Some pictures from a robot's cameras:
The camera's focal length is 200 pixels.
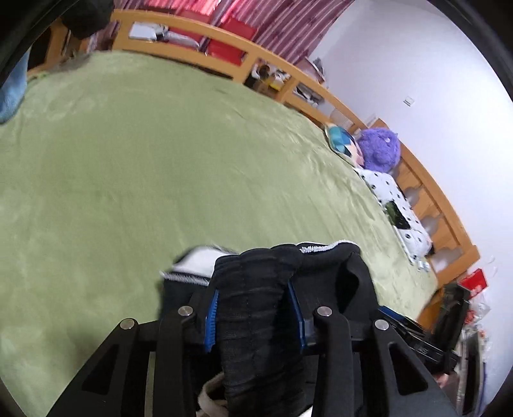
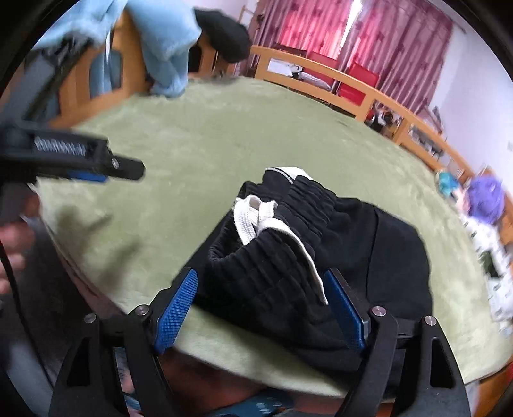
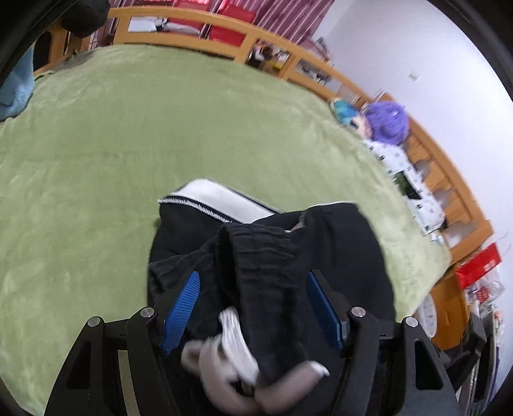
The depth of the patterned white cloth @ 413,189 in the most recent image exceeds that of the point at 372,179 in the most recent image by 5 inches.
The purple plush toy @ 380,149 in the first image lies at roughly 43 inches from the camera.
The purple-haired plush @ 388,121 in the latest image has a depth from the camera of 39 inches.
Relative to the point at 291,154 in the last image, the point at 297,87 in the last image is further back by 19 inches.
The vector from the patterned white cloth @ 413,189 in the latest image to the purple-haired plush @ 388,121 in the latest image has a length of 22 inches.
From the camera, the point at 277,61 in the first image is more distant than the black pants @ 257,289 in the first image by 26 inches.
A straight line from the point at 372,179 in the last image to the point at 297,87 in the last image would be 28 inches long.
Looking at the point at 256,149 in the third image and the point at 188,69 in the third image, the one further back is the point at 188,69 in the third image.
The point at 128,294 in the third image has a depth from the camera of 6 inches.
